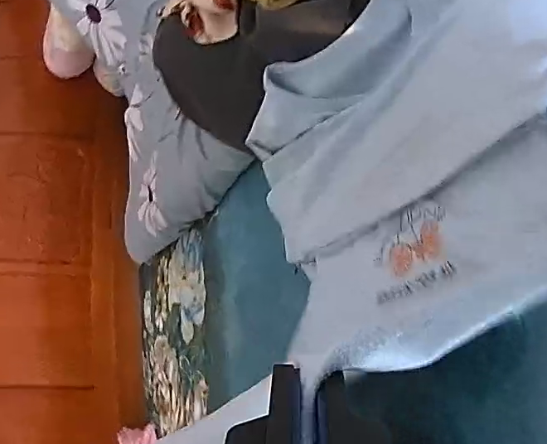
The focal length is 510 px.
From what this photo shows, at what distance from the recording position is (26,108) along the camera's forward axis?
1263 millimetres

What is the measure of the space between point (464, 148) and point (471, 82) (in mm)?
46

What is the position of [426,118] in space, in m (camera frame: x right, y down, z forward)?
(0.106, -0.073, 0.343)

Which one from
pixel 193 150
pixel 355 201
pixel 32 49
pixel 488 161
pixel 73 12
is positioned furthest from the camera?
pixel 32 49

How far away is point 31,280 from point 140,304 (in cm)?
27.5

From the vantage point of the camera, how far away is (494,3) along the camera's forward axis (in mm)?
287

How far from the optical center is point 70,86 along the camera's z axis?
133.2 cm

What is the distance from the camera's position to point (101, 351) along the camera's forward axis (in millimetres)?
1118

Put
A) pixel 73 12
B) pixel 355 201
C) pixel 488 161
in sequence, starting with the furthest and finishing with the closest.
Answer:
pixel 73 12 → pixel 355 201 → pixel 488 161

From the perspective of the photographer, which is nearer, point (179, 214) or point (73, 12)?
point (179, 214)

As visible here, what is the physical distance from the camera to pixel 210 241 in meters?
0.798

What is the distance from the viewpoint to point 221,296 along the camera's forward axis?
29.20 inches

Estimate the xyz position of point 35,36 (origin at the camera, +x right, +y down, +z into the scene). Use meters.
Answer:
(-0.721, -0.562, 1.355)

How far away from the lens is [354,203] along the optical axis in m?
0.395

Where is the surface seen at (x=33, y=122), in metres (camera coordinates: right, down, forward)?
(-0.647, -0.273, 1.257)

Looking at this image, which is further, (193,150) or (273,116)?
(193,150)

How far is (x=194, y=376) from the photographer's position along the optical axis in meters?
0.835

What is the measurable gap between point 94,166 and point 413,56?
1.078 m

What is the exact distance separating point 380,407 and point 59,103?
123.1 cm

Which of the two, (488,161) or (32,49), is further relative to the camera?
(32,49)

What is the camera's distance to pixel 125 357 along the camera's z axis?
1136mm

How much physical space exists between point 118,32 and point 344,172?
81.1 cm

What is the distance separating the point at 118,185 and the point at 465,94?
1.104 meters
